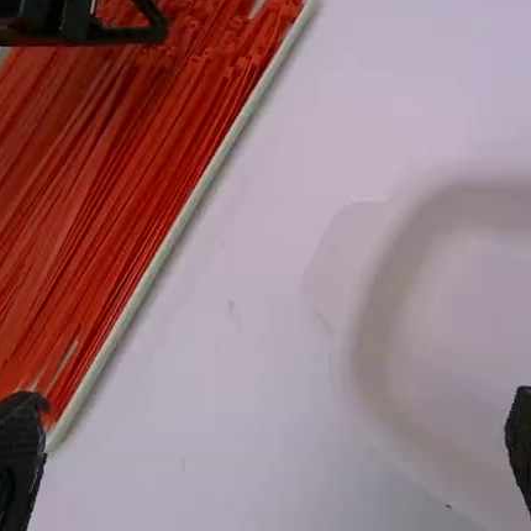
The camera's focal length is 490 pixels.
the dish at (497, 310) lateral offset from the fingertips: Right by 105 millimeters
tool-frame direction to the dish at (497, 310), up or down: Down
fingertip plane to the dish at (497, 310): 124 millimeters
